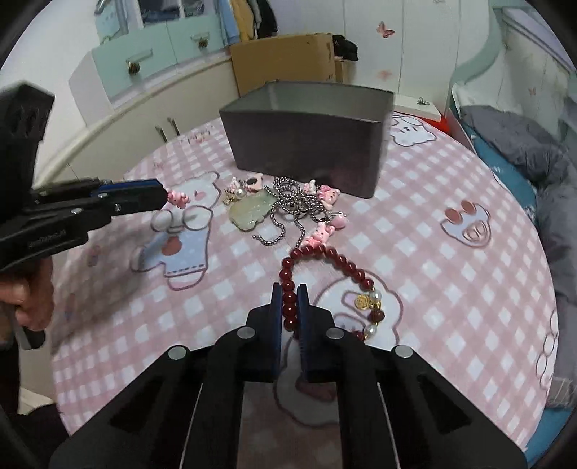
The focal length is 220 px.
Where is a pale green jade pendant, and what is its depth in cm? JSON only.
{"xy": [251, 213], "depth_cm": 16.8}
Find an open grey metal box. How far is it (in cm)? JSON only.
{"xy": [307, 144], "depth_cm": 16.1}
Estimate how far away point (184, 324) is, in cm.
12.6
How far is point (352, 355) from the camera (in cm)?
6.6
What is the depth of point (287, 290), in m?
0.131
